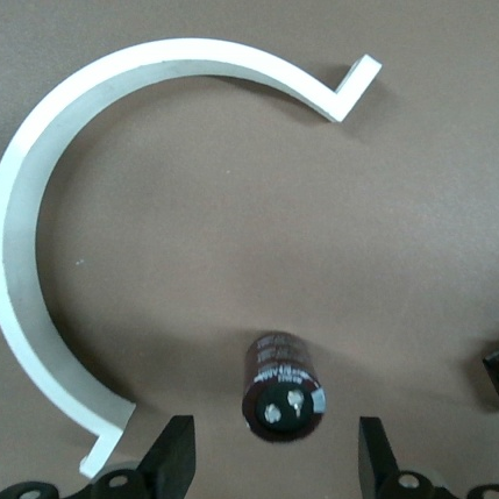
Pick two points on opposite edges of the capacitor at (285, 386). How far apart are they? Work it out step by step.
Real span ≈ 2.7 cm
Opposite edges: (244, 386), (321, 386)
Apparent span = 321 − 244 = 77 px
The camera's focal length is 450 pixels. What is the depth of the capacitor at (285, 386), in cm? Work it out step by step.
Depth = focal length × real span ÷ apparent span = 450 × 2.7 ÷ 77 = 15.8 cm
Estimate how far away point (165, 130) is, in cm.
17.8
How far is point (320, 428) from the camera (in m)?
0.209
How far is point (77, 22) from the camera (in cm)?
16.8
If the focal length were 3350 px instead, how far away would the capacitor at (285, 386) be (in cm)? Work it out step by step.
Depth = focal length × real span ÷ apparent span = 3350 × 2.7 ÷ 77 = 117.5 cm
